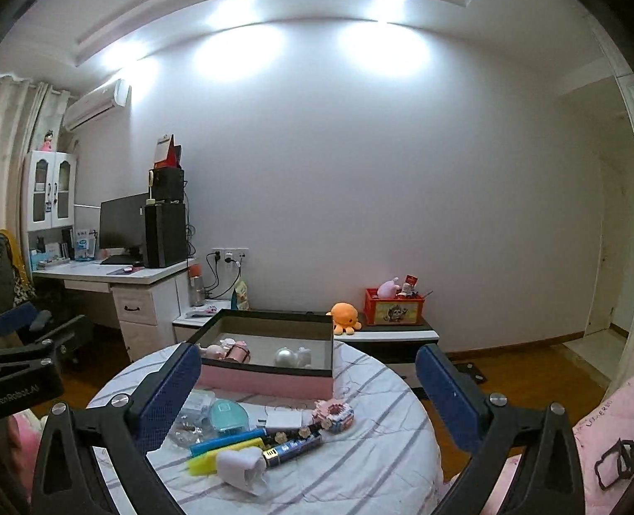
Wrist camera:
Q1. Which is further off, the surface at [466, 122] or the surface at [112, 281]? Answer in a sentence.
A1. My answer is the surface at [466, 122].

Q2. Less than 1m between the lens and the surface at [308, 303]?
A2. Nope.

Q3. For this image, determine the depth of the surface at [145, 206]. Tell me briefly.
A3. Close to 1.18m.

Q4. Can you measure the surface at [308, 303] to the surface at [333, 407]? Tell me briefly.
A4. Around 1.28m, point to point.

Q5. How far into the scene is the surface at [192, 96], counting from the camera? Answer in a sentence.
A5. It's 1.41m away.

